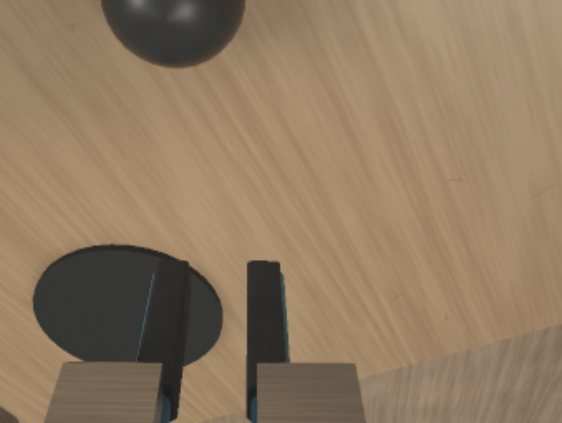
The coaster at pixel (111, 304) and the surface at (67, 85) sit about 12cm from each other.
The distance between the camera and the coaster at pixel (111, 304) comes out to 27cm.
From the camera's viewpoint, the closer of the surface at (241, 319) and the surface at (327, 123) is the surface at (327, 123).
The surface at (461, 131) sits 22cm from the camera.
